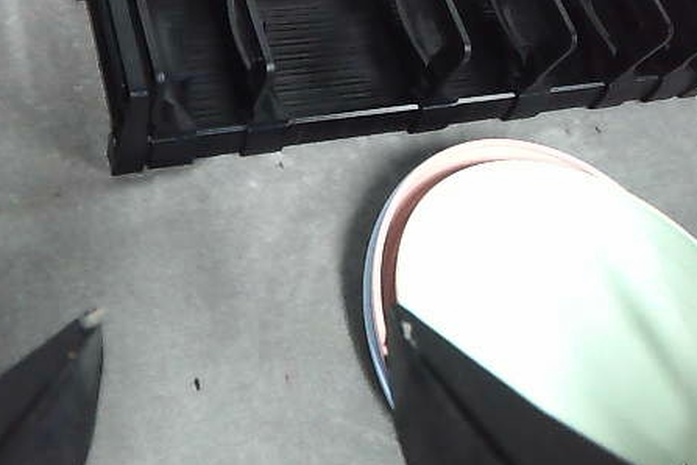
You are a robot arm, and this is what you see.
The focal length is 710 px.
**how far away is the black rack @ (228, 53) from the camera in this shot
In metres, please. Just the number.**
0.393

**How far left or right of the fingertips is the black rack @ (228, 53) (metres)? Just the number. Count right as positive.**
-0.011

